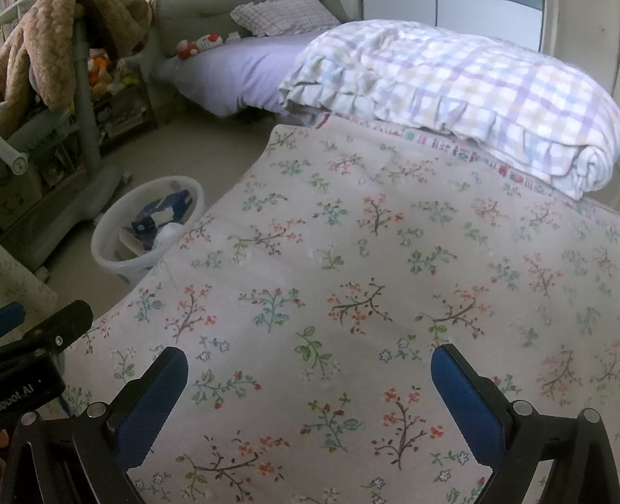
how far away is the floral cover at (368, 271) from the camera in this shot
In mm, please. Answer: 238 mm
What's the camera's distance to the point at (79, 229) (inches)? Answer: 32.8 in
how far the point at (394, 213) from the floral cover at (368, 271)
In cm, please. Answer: 8.6 cm
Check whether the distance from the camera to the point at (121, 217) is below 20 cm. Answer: No
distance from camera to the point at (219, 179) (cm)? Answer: 92.1 cm
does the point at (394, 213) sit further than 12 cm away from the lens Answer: Yes
